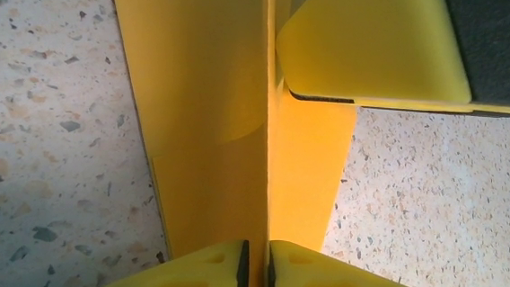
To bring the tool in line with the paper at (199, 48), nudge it left.
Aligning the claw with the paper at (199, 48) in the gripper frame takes 2 centimeters to the left and 4 centimeters up.
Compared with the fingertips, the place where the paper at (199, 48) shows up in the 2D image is higher.
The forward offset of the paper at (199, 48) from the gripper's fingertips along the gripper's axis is 5 centimeters.
